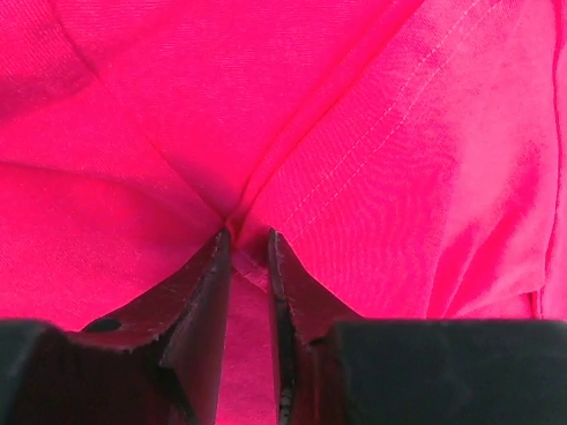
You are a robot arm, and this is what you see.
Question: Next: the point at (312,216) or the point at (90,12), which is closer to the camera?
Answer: The point at (90,12)

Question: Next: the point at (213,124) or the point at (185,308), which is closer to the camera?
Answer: The point at (185,308)

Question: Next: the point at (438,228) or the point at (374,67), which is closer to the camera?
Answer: The point at (374,67)

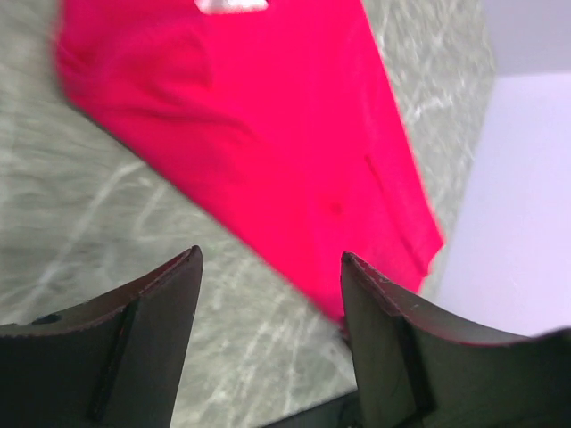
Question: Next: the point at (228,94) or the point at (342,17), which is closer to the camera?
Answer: The point at (228,94)

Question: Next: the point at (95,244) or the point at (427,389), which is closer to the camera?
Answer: The point at (427,389)

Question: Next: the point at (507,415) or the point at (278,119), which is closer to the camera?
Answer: The point at (507,415)

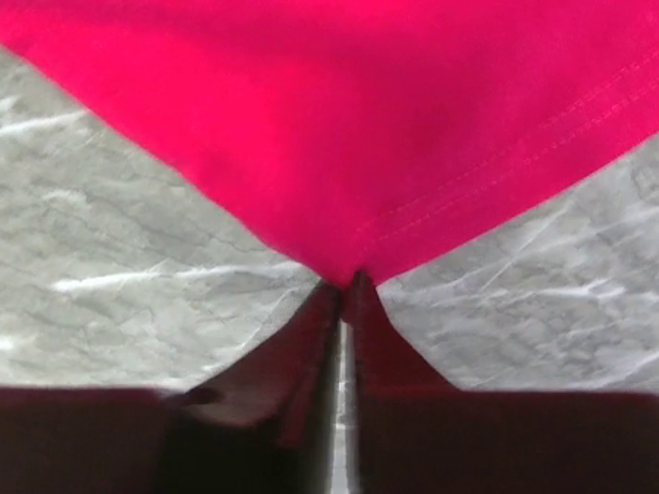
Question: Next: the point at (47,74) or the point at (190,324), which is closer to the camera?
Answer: The point at (47,74)

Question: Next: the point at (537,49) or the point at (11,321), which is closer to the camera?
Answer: The point at (537,49)

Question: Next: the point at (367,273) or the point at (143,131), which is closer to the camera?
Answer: The point at (143,131)

